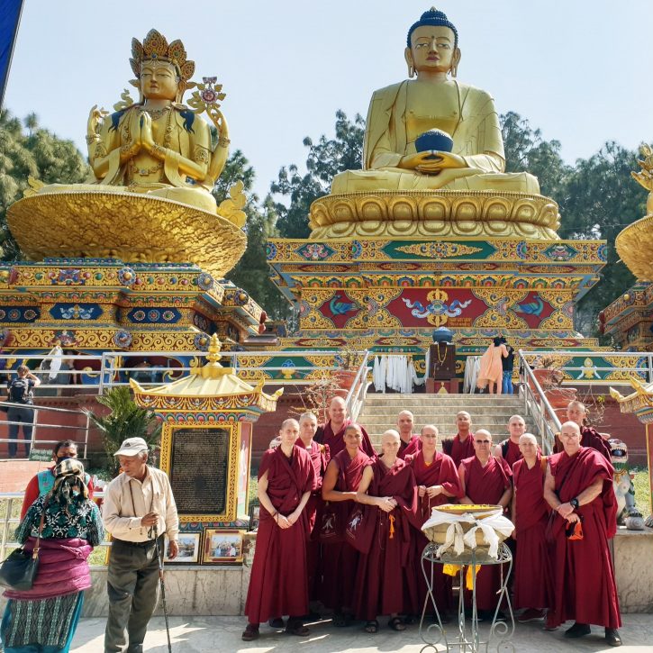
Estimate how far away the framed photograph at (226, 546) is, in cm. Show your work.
Edges: (204, 545), (243, 545)
Actual size ≈ 33.0 cm
Size in pixels = 243 - 204 = 39 px
Focal length ≈ 740 px
Depth = focal length × actual size / size in pixels = 740 × 33.0 / 39 = 626.2 cm
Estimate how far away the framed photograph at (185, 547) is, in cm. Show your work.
Edges: (166, 547), (199, 547)
Actual size ≈ 28.3 cm
Size in pixels = 199 - 166 = 33 px
Depth = focal length × actual size / size in pixels = 740 × 28.3 / 33 = 634.6 cm
